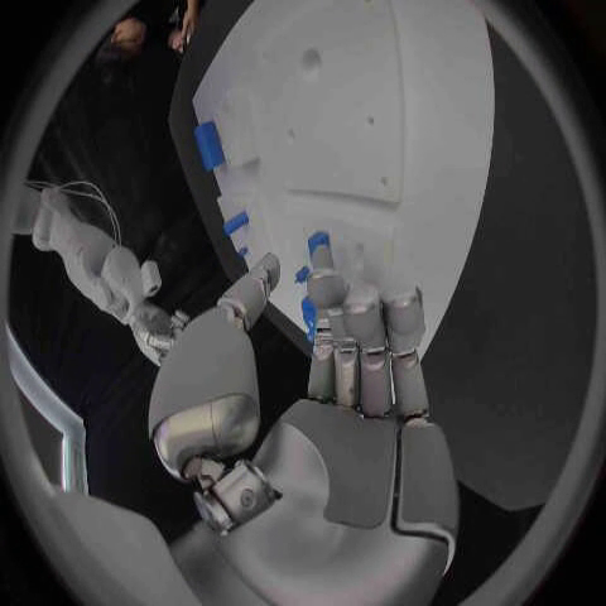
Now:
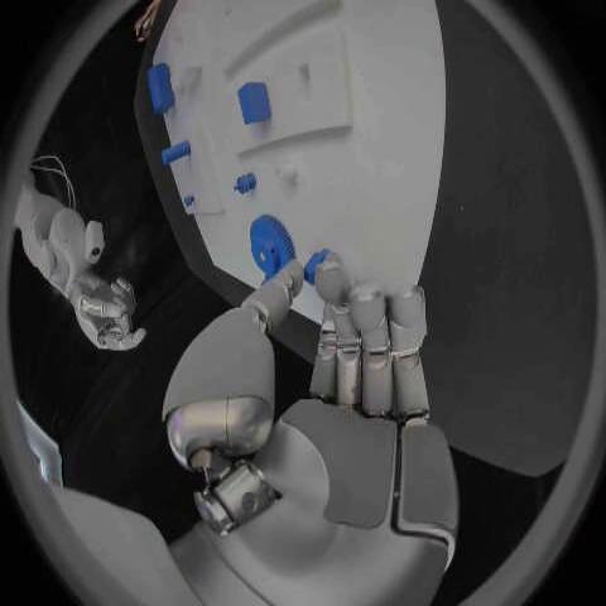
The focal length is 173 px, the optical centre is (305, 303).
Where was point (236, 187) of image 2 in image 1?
[296, 280]
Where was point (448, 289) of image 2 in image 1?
[438, 380]
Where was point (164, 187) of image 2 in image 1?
[206, 208]
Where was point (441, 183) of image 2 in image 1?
[442, 332]
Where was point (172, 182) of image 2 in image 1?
[216, 211]
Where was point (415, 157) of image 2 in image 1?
[427, 320]
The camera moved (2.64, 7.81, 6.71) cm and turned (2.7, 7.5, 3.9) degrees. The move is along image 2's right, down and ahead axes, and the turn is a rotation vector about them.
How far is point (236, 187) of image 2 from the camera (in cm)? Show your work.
Same point in image 1: (296, 280)
Lens distortion: too large to triangulate
Estimated depth ≈ 14.5 cm
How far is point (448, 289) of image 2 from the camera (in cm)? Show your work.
Same point in image 1: (438, 380)
Lens distortion: too large to triangulate
Estimated depth ≈ 10.7 cm
